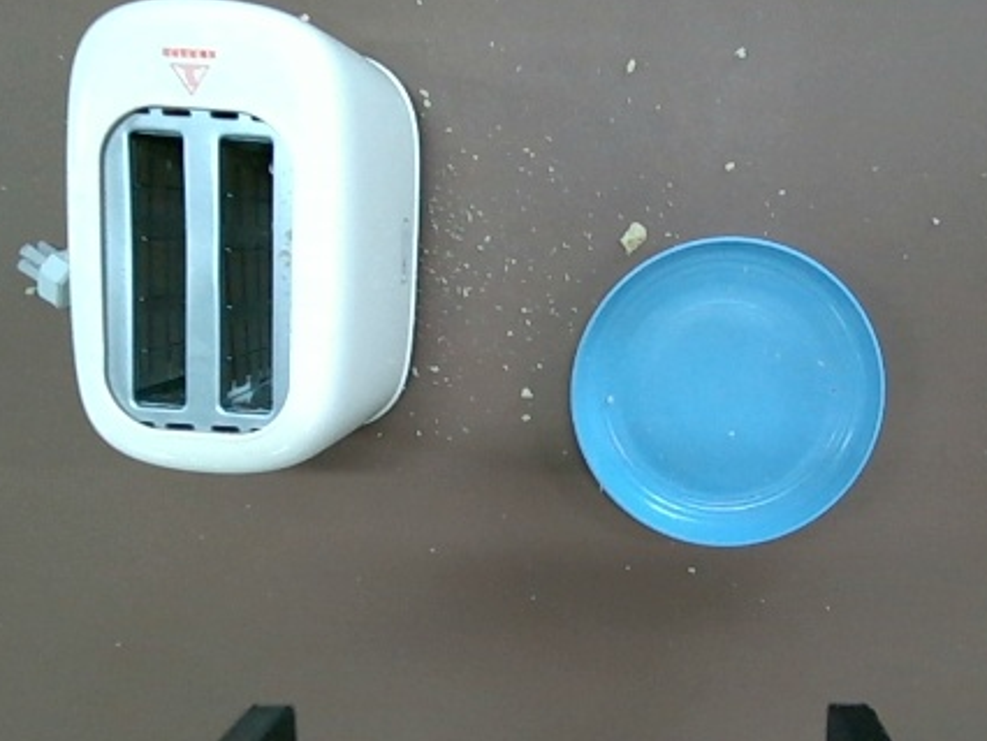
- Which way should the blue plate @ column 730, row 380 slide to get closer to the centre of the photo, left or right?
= left
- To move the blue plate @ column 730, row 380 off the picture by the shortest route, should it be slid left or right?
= right
